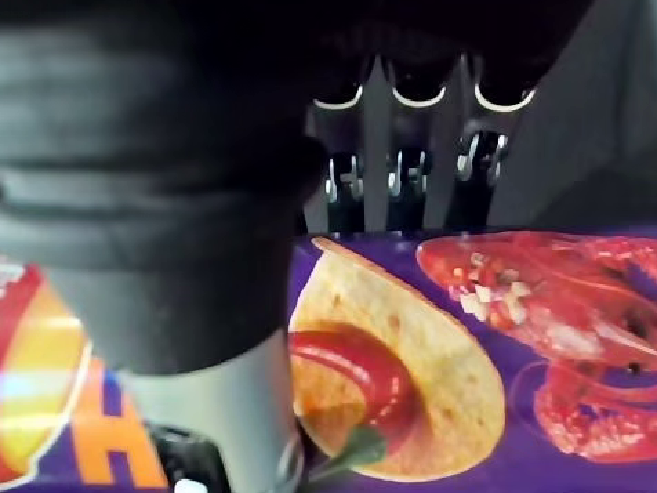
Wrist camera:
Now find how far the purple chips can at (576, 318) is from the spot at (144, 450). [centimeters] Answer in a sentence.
The estimated distance from the purple chips can at (576, 318) to the spot at (144, 450) is 9.8 cm.
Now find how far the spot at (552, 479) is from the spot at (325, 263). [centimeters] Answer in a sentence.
The estimated distance from the spot at (552, 479) to the spot at (325, 263) is 7.1 cm.
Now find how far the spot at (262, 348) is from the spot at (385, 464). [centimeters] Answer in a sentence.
The estimated distance from the spot at (262, 348) to the spot at (385, 464) is 4.5 cm.
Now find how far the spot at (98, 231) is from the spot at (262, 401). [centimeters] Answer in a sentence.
The estimated distance from the spot at (98, 231) to the spot at (262, 401) is 3.6 cm.
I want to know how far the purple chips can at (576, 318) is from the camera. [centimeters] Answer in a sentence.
Looking through the camera, the purple chips can at (576, 318) is about 9.1 cm away.
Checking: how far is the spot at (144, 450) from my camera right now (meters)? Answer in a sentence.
Along the camera's viewing axis, the spot at (144, 450) is 0.088 m out.
